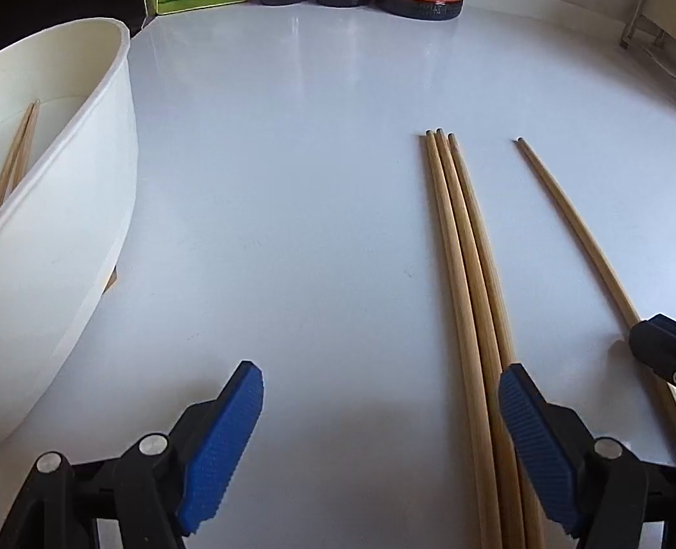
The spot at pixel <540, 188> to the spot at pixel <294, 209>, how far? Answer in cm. 13.8
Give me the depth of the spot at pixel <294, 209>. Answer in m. 0.186
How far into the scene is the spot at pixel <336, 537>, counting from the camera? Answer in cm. 10.7
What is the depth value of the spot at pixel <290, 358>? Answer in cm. 14.4
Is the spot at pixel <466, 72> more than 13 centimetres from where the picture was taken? Yes
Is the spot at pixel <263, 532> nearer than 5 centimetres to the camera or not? No
